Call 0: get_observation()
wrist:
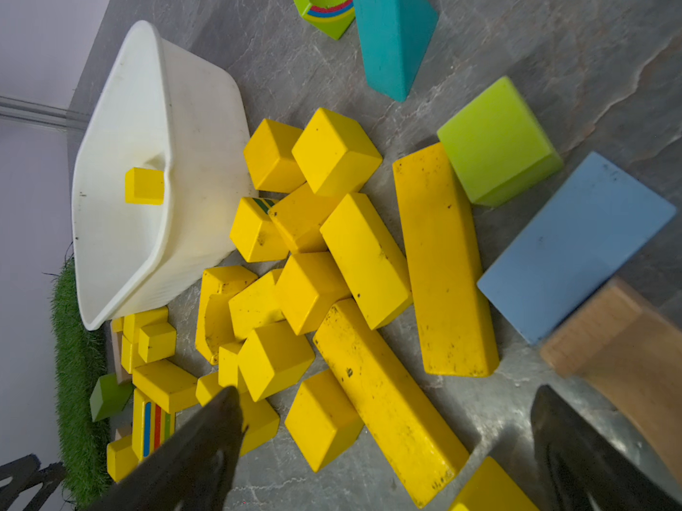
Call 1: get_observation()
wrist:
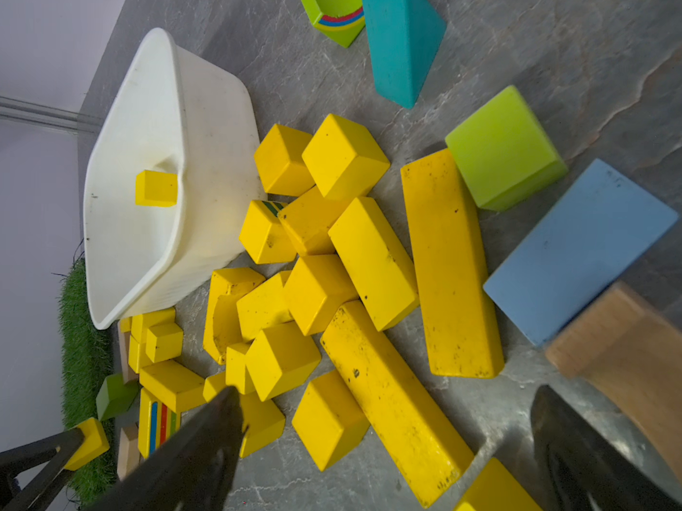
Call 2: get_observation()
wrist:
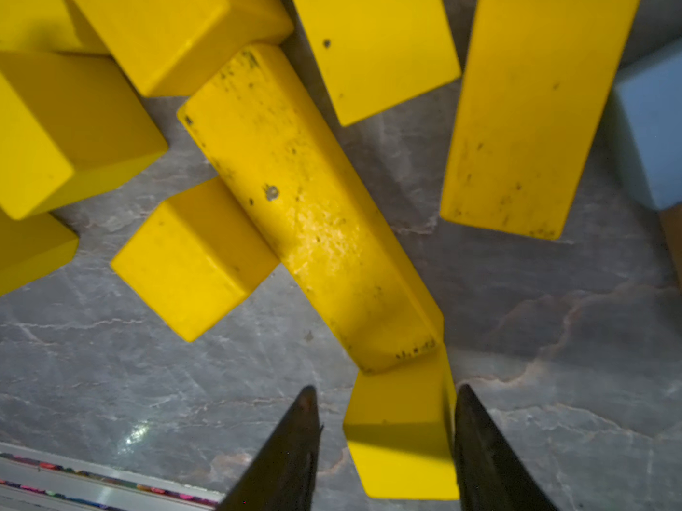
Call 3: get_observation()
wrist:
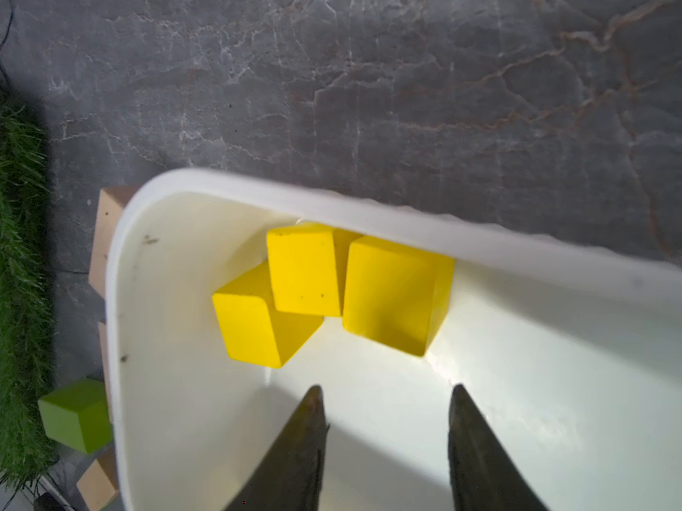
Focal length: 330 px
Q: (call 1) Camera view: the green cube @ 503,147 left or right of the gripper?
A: Going by the photo, right.
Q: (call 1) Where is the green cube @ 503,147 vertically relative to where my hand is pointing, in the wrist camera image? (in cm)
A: Jog 5.9 centimetres up.
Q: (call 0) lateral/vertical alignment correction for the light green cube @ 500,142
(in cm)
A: Move 3.9 centimetres right and 6.1 centimetres up.
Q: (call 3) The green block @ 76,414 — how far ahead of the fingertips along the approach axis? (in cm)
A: That'd be 7.9 centimetres.
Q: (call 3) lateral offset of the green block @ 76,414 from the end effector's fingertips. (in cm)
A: 21.1 centimetres left, approximately.
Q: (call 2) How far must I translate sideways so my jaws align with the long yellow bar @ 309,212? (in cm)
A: Roughly 2.1 centimetres left.
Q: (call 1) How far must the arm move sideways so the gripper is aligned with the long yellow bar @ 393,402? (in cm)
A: I'd say 0.4 centimetres right.
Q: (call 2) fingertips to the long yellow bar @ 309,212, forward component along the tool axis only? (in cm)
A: Roughly 1.7 centimetres.
